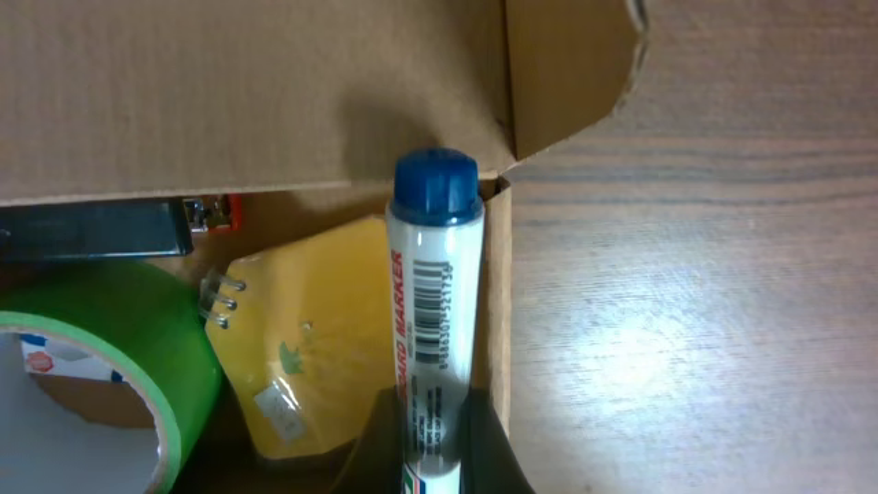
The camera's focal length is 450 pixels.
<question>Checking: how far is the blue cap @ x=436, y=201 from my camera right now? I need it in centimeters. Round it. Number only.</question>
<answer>7</answer>
